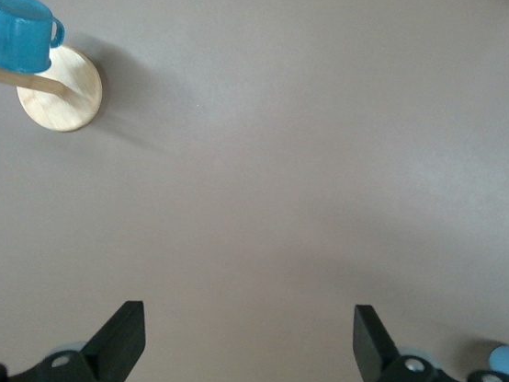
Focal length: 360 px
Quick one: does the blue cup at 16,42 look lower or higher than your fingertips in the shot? Higher.
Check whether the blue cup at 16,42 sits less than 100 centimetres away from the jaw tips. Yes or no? Yes.
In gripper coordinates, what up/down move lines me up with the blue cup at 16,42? Up: 21.0 centimetres.
